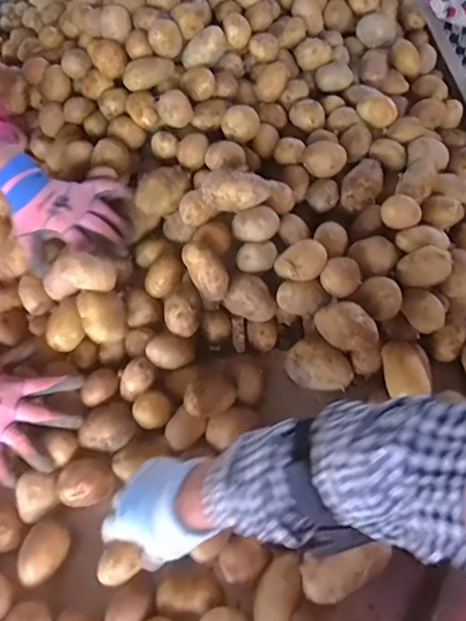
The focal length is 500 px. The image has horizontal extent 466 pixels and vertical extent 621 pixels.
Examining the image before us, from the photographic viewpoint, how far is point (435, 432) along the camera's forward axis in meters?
0.311

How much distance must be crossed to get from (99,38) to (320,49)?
354mm

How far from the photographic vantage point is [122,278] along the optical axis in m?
0.693

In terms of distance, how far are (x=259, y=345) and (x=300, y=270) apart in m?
0.117

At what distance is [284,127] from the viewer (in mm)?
791

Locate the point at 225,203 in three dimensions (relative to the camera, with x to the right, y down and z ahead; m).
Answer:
(-0.010, -0.138, 0.638)

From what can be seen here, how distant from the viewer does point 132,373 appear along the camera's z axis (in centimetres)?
61.5

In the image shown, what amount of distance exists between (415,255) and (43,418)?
1.597 feet

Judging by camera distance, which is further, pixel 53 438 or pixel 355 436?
pixel 53 438

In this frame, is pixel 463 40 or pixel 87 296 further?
pixel 463 40

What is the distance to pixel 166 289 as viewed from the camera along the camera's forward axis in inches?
26.53

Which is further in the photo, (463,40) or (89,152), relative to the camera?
(463,40)

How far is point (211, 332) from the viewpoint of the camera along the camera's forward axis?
67.2cm

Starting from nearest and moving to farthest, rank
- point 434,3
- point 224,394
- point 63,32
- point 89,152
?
point 224,394 < point 89,152 < point 63,32 < point 434,3

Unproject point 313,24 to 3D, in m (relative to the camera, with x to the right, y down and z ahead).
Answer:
(0.144, -0.513, 0.867)

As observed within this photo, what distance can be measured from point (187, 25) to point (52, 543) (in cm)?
73.0

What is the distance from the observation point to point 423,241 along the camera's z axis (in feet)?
2.065

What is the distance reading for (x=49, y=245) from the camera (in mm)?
674

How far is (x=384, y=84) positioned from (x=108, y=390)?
66.8 cm

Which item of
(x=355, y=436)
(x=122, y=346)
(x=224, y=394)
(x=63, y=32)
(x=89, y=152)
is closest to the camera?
(x=355, y=436)

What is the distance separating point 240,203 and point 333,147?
17.3cm

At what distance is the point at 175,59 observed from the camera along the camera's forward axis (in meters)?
0.770

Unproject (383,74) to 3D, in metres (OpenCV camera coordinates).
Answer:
(0.256, -0.403, 0.826)
